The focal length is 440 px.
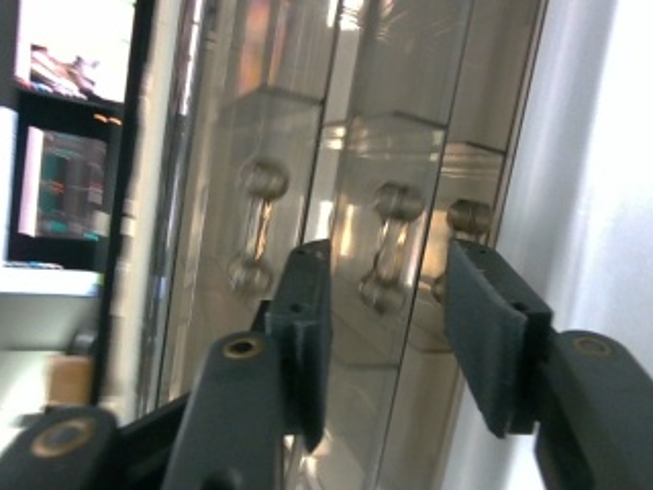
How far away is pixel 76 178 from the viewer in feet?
4.995

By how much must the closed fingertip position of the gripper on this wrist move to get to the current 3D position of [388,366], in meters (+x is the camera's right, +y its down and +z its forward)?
(0.003, 0.029, 0.021)

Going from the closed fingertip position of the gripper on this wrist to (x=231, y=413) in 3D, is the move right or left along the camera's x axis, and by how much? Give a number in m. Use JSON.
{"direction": "left", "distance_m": 0.028}

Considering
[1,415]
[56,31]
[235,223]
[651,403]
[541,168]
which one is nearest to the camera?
[651,403]

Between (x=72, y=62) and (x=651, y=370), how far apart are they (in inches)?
69.30

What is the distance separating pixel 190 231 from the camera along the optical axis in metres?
0.111

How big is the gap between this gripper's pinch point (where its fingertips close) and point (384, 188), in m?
0.022

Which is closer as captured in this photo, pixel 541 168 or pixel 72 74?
pixel 541 168

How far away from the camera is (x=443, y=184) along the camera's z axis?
13.7cm

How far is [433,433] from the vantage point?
6.21 inches

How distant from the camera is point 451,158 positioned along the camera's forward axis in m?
0.137

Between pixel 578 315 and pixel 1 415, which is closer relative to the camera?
pixel 578 315

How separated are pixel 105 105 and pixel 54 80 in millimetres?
156

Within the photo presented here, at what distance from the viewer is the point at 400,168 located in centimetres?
12.1

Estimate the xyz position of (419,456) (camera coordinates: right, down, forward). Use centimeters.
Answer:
(3.4, 7.6, 15.8)

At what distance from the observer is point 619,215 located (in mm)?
114

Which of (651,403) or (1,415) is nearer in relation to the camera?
(651,403)

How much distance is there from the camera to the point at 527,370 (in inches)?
2.95

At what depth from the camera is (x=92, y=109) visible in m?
1.515

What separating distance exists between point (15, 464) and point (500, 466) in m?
0.137

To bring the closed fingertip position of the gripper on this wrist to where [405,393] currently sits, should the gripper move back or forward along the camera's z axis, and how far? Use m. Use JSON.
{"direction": "forward", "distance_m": 0.032}

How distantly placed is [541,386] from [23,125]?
5.759ft

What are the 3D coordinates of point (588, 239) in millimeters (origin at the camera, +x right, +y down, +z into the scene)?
(75, -1, 121)

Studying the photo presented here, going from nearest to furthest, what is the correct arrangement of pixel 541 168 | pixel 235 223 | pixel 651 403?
pixel 651 403 → pixel 235 223 → pixel 541 168

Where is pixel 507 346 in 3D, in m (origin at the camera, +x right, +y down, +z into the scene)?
(0.031, 0.018, 0.075)

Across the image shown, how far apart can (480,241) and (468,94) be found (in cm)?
4.7

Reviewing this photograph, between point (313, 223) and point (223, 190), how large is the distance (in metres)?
0.024
